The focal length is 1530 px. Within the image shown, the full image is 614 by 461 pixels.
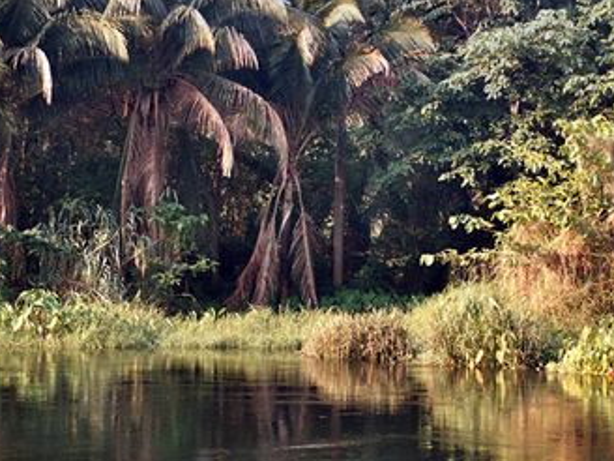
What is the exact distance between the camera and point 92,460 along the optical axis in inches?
463

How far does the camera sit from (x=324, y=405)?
1624cm

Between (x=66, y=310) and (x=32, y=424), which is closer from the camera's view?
(x=32, y=424)

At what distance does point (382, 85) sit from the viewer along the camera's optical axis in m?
33.4

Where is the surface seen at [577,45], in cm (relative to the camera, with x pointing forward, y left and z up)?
(3216, -573, 390)

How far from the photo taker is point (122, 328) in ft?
86.3

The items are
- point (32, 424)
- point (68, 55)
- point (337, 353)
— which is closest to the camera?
point (32, 424)

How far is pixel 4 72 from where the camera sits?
2904 centimetres

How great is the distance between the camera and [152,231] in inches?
1214

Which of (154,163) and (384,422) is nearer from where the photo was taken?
(384,422)

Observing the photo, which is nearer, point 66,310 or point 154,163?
point 66,310

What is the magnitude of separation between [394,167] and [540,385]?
1484cm

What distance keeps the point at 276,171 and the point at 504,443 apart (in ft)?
75.3

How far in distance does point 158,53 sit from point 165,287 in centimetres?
480

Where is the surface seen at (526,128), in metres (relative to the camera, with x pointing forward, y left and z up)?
(32.11, -4.64, 2.15)

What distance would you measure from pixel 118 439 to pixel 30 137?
817 inches

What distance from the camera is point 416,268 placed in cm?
3538

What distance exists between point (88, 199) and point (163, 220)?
2.82 meters

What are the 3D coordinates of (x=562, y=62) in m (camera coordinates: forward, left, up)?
(31.97, -5.38, 3.52)

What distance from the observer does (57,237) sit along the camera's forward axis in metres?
30.0

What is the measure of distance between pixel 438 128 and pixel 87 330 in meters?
11.0

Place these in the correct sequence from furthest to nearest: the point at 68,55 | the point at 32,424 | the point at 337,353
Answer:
the point at 68,55 → the point at 337,353 → the point at 32,424

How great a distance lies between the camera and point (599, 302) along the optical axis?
24728mm
